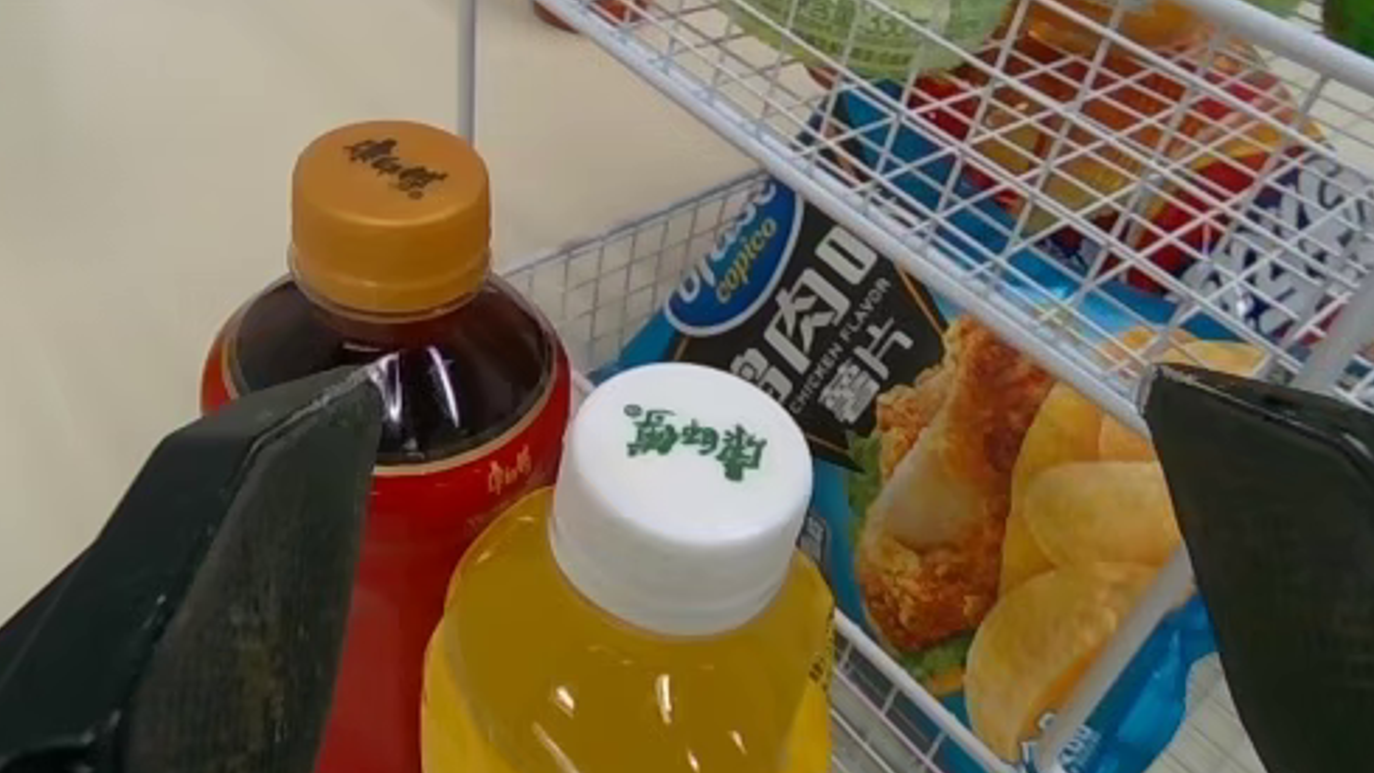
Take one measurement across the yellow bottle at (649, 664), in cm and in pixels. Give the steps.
Actual size ≈ 5.5 cm
Edges: (425, 664), (830, 664)
Size in the image = 830 − 425 = 405 px
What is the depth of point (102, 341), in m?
0.34
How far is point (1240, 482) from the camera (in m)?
0.09
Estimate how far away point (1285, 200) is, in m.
0.26
